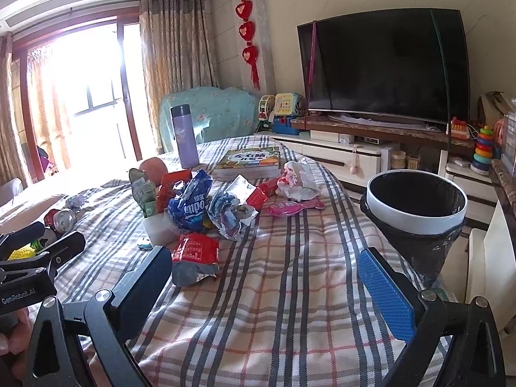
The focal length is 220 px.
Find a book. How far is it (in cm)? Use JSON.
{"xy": [255, 162], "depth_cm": 56.5}
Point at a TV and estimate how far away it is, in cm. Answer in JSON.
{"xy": [377, 62], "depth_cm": 111.6}
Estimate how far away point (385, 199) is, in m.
0.414
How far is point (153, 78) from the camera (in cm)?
211.0
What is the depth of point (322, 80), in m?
1.469
